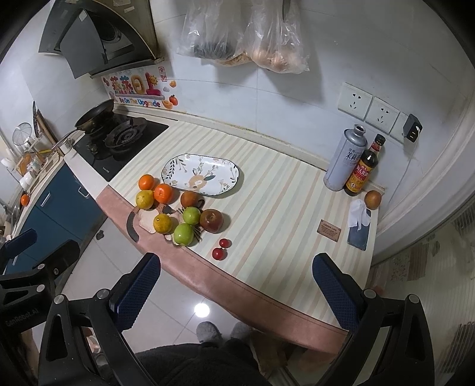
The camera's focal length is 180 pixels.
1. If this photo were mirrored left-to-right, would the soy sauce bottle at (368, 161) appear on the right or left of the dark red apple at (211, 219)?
Left.
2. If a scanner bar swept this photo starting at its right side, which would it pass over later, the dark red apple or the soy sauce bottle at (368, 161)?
The dark red apple.
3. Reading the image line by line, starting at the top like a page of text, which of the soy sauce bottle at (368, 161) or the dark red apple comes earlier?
The soy sauce bottle.
